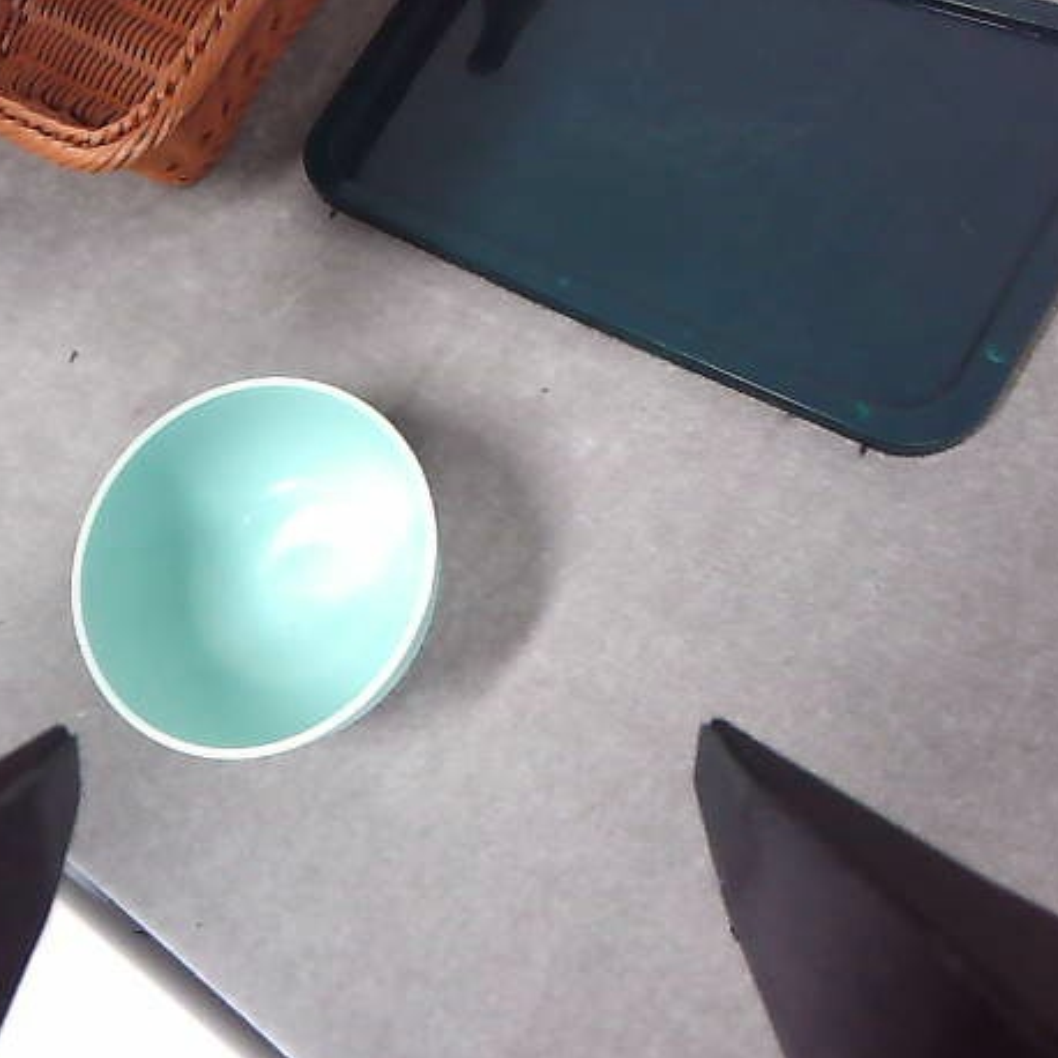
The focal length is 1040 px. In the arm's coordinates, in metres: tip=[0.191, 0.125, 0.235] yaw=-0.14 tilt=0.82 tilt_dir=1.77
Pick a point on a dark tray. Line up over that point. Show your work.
Dark tray: at (717, 179)
Going straight down, the gripper lands at: (624, 868)
Error right in the image ~ 0.052 m
Error up in the image ~ 0.226 m
Image right, in the arm's axes = (cos(yaw), sin(yaw)) = (cos(-0.14), sin(-0.14)) = (0.990, -0.140)
Image up, in the arm's axes = (-sin(yaw), cos(yaw)) = (0.140, 0.990)
Move = error right * image right + error up * image up = 0.052 * (0.990, -0.140) + 0.226 * (0.140, 0.990) = (0.083, 0.216) m
Goal = tip + move = (0.191, 0.125) + (0.083, 0.216) = (0.274, 0.341) m
Distance to move = sqrt(0.083**2 + 0.216**2) = 0.231 m
Lined up already (within 0.02 m)? 0.231 >= 0.02, so no
